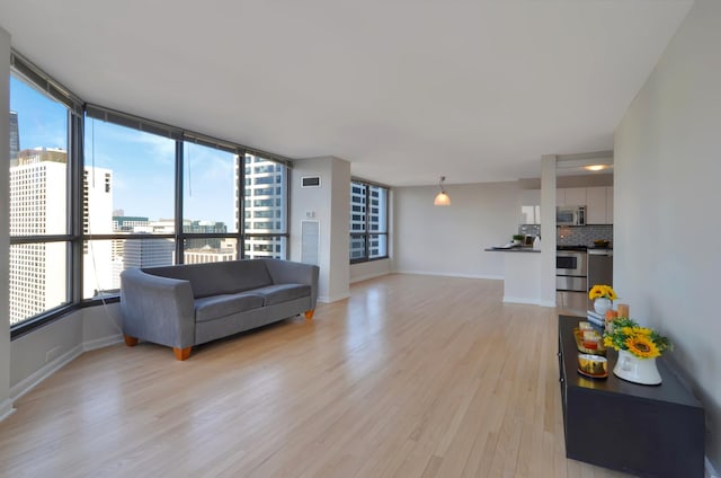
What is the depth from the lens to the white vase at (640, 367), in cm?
193.9
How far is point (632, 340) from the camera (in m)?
1.944
